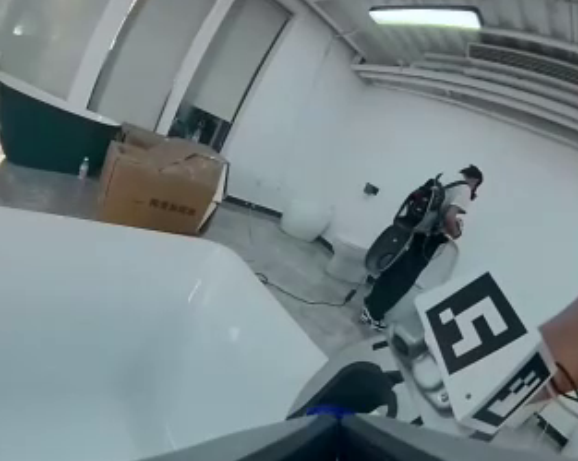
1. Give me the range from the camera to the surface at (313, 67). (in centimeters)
381.4 centimeters
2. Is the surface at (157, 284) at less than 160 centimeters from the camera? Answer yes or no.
yes
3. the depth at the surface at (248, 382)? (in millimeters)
599 millimeters
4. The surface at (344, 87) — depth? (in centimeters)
416.9 centimeters
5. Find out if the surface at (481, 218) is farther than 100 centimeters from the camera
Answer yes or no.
yes
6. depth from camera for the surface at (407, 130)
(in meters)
3.587 meters
